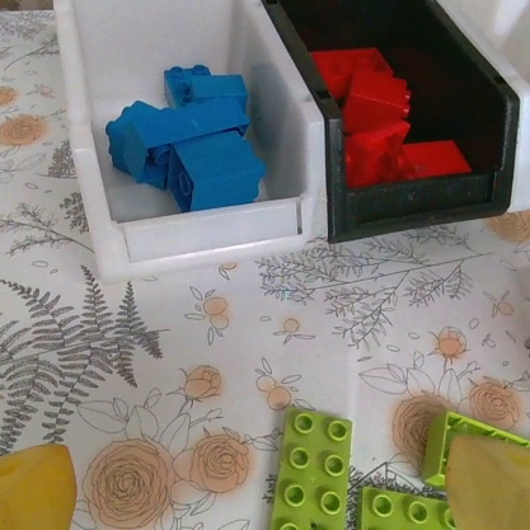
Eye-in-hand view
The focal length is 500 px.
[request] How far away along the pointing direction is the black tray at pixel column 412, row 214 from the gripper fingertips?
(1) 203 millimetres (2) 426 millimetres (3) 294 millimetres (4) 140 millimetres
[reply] 1
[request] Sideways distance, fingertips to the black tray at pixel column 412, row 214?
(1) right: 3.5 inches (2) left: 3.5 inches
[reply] 1
